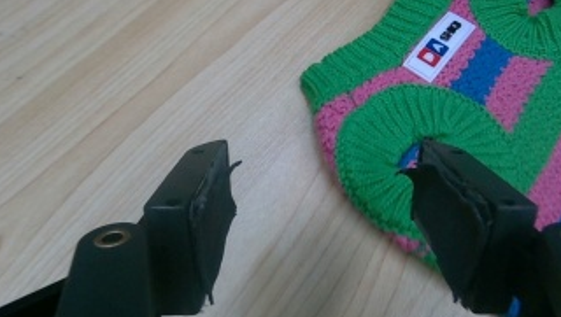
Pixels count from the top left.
point (67, 142) range from camera: 16 centimetres.
point (104, 34) to point (530, 125) dist: 19 centimetres.
camera proximity point (104, 34) vs point (383, 179): Point (383, 179).
